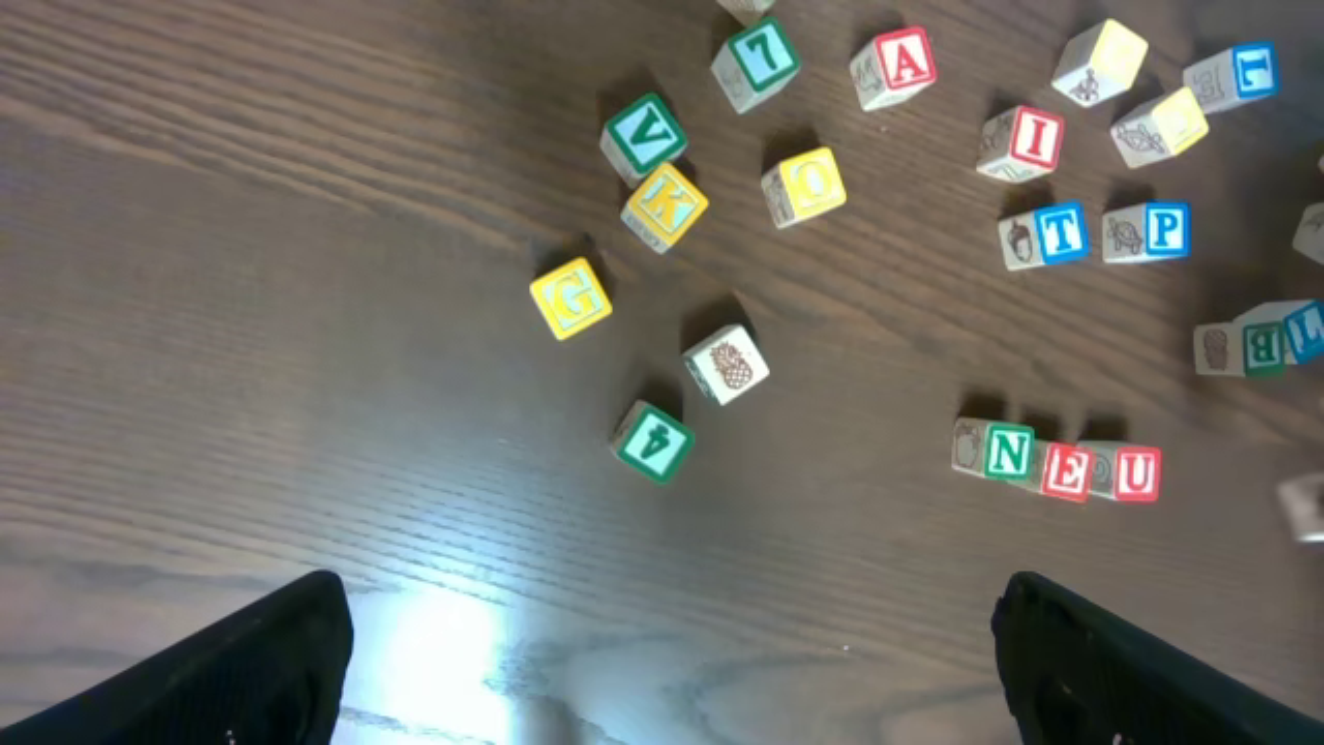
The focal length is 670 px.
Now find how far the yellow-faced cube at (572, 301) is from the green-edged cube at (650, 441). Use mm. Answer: 77 mm
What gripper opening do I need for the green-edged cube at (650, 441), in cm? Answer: 3.4 cm
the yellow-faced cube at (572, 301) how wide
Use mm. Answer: 30 mm
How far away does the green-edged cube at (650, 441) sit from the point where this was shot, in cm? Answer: 32.7 cm
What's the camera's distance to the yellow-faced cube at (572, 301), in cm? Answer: 31.7 cm
